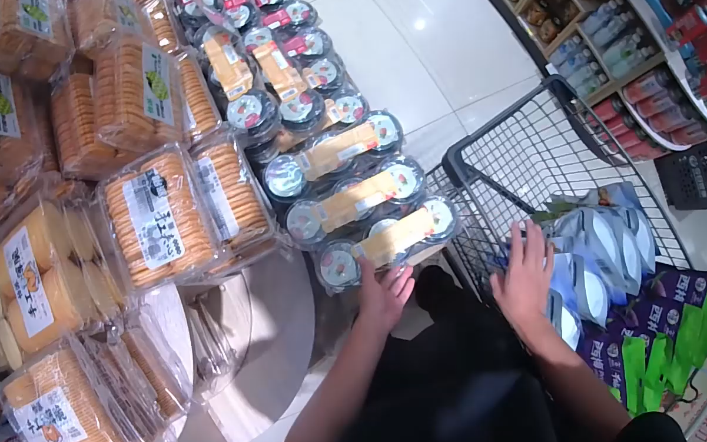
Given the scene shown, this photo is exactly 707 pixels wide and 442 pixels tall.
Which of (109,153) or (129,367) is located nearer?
(129,367)

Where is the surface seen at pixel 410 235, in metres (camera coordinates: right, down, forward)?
(0.099, 0.024, 0.621)

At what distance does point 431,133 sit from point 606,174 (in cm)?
81.2

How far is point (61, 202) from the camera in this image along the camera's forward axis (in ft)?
1.120

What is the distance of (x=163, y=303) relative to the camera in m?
0.429

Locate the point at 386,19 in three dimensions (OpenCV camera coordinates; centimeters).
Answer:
(15.5, -86.2, 137.3)

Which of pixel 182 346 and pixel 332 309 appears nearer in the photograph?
pixel 182 346

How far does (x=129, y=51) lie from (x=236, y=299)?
55.7cm

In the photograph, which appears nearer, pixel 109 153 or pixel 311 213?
pixel 109 153

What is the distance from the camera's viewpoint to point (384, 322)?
52.9 centimetres

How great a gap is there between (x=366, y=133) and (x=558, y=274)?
1.490 feet

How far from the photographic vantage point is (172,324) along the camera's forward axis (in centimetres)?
42.8

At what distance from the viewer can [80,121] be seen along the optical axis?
34.4cm

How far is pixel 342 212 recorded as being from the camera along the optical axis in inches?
24.40

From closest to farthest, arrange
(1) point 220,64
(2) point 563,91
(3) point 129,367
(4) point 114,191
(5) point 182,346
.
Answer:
1. (3) point 129,367
2. (4) point 114,191
3. (5) point 182,346
4. (1) point 220,64
5. (2) point 563,91

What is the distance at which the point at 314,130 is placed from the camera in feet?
2.287

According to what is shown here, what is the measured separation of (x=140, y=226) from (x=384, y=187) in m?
0.394

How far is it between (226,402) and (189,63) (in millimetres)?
715

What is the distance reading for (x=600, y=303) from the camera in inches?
23.12

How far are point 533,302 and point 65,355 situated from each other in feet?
1.951

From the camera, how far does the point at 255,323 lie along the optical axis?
0.757 metres

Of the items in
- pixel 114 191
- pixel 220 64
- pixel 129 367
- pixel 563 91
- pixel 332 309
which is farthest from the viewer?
pixel 332 309

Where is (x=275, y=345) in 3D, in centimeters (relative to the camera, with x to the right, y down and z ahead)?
(-16.9, 27.4, 75.4)
